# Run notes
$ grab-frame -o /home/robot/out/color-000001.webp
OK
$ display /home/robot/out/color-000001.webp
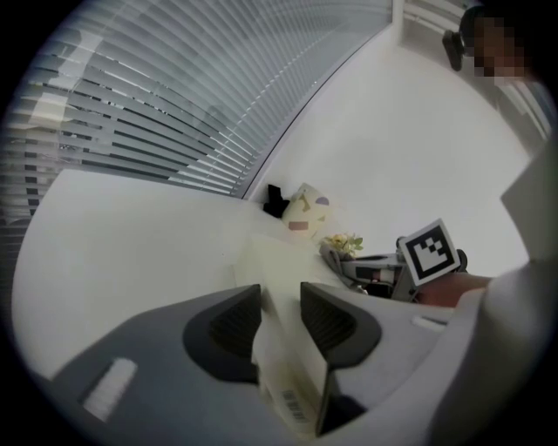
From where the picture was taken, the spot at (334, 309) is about 60 mm away.
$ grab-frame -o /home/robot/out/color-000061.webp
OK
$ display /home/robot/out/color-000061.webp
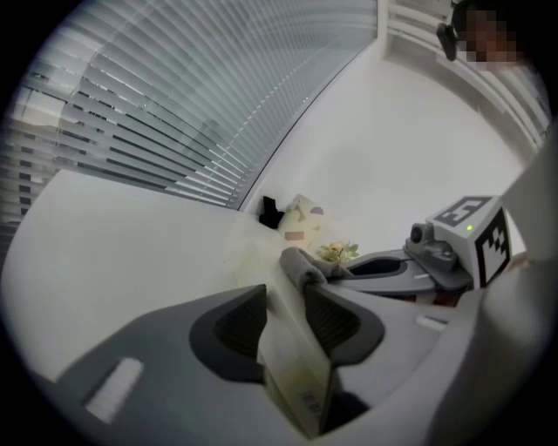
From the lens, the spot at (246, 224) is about 402 mm away.
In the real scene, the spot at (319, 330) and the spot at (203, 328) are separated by 87 mm, point to point.
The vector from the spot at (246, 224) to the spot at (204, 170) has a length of 203 mm.
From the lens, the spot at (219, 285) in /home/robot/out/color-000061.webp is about 137 mm away.
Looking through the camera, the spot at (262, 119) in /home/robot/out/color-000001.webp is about 357 mm away.
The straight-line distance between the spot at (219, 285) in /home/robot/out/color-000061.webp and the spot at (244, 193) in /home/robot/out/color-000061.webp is 402 mm.
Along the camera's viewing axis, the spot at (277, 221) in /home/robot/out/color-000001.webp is 501 mm out.
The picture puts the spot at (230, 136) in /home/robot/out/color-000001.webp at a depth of 329 mm.
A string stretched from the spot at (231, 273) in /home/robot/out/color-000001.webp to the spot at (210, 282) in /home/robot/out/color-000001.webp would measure 34 mm.
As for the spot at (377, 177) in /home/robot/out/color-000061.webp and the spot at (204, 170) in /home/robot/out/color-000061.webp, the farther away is the spot at (377, 177) in /home/robot/out/color-000061.webp.
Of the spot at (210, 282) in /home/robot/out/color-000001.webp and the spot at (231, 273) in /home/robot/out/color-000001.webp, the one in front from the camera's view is the spot at (210, 282) in /home/robot/out/color-000001.webp.
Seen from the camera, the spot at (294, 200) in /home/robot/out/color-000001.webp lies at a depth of 536 mm.
